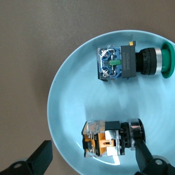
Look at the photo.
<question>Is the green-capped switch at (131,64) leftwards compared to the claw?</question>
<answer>no</answer>
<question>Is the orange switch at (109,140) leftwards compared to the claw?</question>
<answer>no</answer>
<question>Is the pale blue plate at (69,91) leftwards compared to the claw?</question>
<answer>yes</answer>
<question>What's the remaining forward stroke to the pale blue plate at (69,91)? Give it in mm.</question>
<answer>Roughly 17 millimeters ahead of the tips.</answer>
